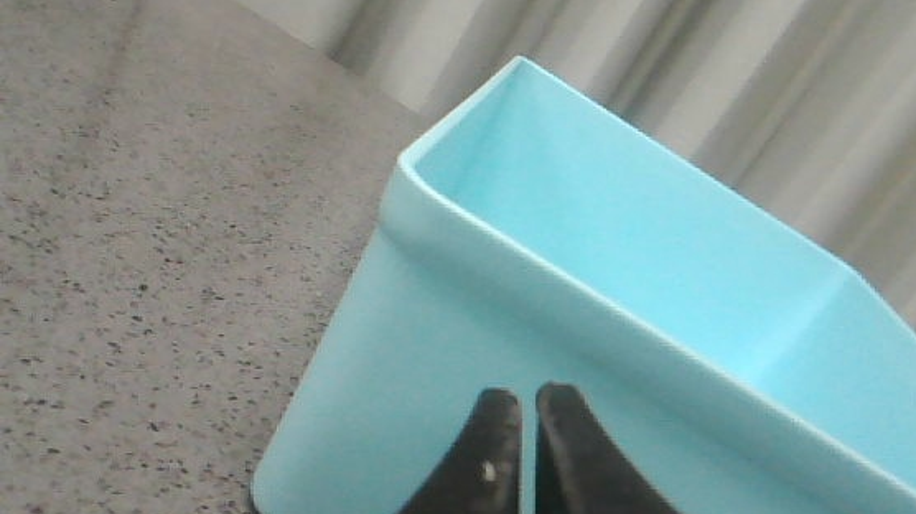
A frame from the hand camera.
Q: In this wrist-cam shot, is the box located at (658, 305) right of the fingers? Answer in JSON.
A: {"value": true}
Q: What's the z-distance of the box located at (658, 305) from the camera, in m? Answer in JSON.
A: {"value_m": 0.482}
